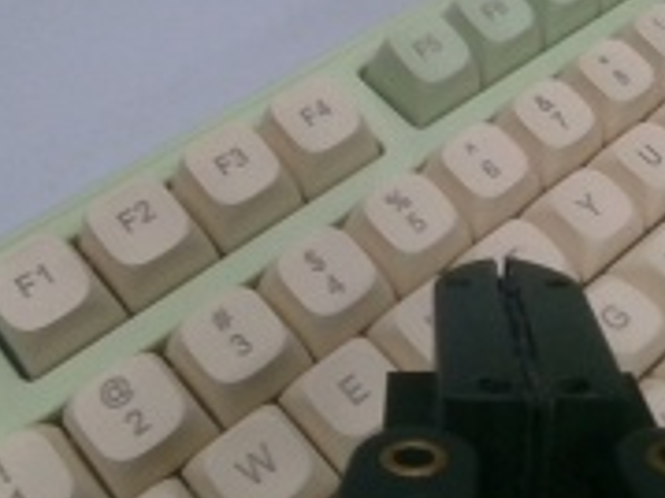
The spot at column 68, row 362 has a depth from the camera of 13.6 cm.
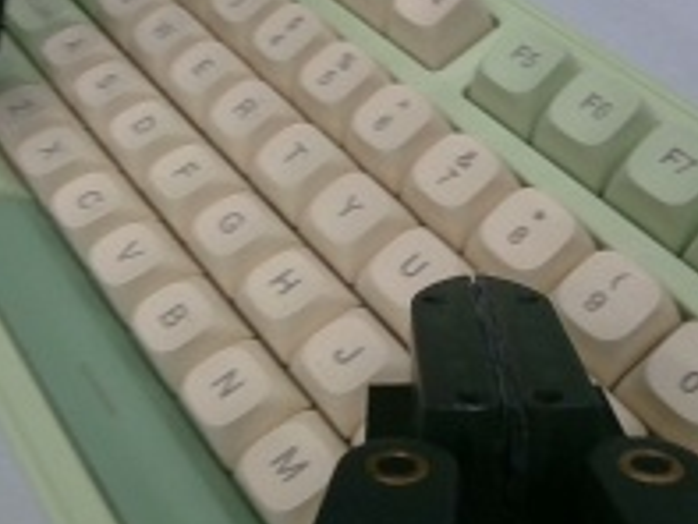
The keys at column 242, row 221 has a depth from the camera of 15.3 cm.
